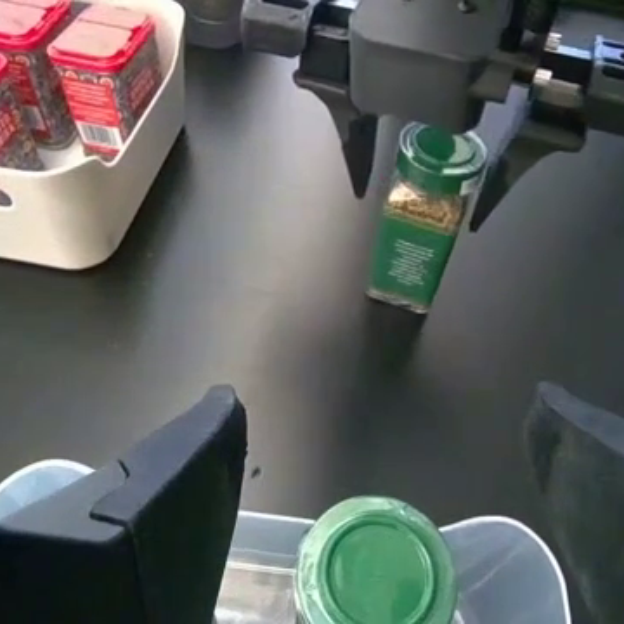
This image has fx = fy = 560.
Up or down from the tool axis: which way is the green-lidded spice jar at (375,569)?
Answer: For pointing at the green-lidded spice jar at (375,569), the required vertical shift in the end effector's frame is down.
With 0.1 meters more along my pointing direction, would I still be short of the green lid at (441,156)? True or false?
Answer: True.
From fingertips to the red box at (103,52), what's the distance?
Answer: Something like 0.320 meters.
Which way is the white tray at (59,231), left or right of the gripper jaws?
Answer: Pretty sure it's left.
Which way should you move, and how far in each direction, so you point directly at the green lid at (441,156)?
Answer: 0.042 meters to the right and 0.037 meters up, roughly.
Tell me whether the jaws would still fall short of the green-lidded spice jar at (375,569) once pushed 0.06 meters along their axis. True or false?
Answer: False.
